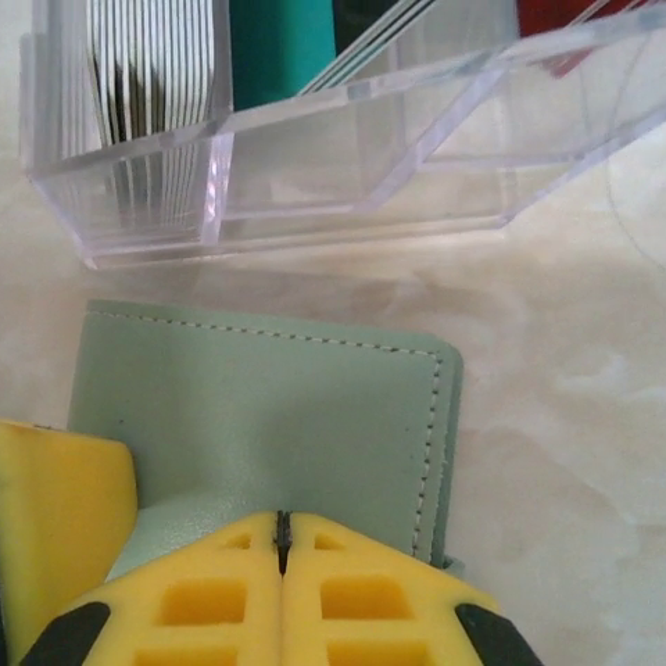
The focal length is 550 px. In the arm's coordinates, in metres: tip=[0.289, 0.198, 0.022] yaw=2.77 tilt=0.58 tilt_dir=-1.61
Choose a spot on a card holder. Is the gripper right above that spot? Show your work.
Card holder: pixel (269, 403)
Spot straight below the gripper: (304, 519)
Gap right in the picture: about -0.003 m
Gap up in the picture: about 0.024 m
Picture right, in the arm's axes = (cos(yaw), sin(yaw)) = (cos(2.77), sin(2.77)) = (-0.932, 0.363)
Picture up, in the arm's axes = (-sin(yaw), cos(yaw)) = (-0.363, -0.932)
Move = gap right * picture right + gap up * picture up = -0.003 * (-0.932, 0.363) + 0.024 * (-0.363, -0.932) = (-0.006, -0.023) m
Target = tip + move = (0.289, 0.198) + (-0.006, -0.023) = (0.283, 0.175) m
Length of the move = sqrt((-0.006)^2 + (-0.023)^2) = 0.024 m
Lined up (within 0.02 m)? 0.024 >= 0.02, so no
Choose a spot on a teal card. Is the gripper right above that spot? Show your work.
Teal card: pixel (282, 42)
Spot straight below the gripper: (304, 519)
Gap right in the picture: about 0.005 m (measured parallel to the ground, though from here the point appears left of the landing spot)
Gap up in the picture: about 0.076 m
Picture right, in the arm's axes = (cos(yaw), sin(yaw)) = (cos(2.77), sin(2.77)) = (-0.932, 0.363)
Picture up, in the arm's axes = (-sin(yaw), cos(yaw)) = (-0.363, -0.932)
Move = gap right * picture right + gap up * picture up = 0.005 * (-0.932, 0.363) + 0.076 * (-0.363, -0.932) = (-0.032, -0.069) m
Target = tip + move = (0.289, 0.198) + (-0.032, -0.069) = (0.257, 0.129) m
Length of the move = sqrt((-0.032)^2 + (-0.069)^2) = 0.076 m
Lined up (within 0.02 m)? 0.076 >= 0.02, so no
